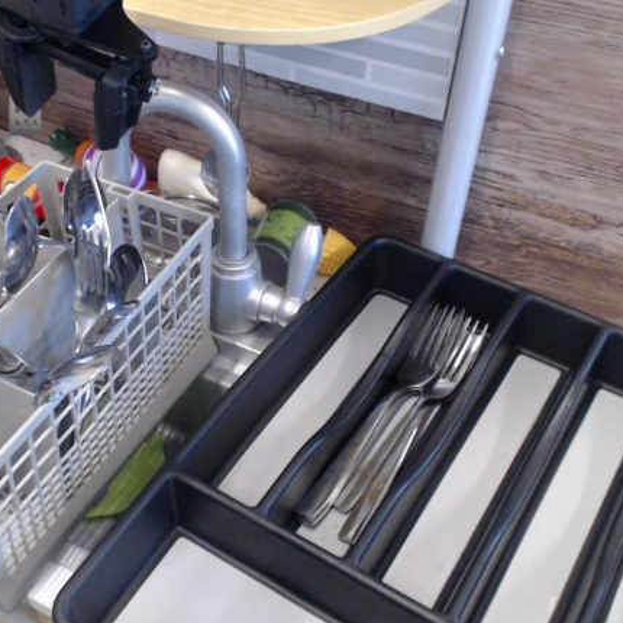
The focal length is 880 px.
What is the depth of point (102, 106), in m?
0.448
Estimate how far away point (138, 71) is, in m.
0.442
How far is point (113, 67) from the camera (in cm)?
43.6
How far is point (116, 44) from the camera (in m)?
0.425
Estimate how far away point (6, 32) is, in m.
0.446
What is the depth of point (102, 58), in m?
0.445
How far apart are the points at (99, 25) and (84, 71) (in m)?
0.027
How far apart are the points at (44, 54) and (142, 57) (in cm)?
6.5
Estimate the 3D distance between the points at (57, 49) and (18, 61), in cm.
2.4
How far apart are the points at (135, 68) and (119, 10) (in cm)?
2.9
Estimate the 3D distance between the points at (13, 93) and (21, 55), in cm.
2.5
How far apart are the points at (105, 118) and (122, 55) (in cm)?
3.9
